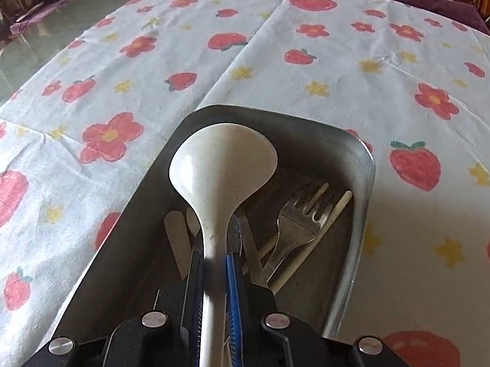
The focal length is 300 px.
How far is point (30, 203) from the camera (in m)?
0.25
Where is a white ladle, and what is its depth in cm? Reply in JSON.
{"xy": [223, 164], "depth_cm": 13.8}
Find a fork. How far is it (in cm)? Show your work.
Pixel: (304, 217)
Endpoints: (277, 220), (307, 243)
Apparent size = √((307 - 277)² + (243 - 220)²) = 38 px
True size ≈ 2.2 cm
Distance from the camera = focal length × true size / apparent size = 300 × 2.2 / 38 = 17.4 cm
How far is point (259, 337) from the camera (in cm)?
7.7
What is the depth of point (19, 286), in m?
0.20
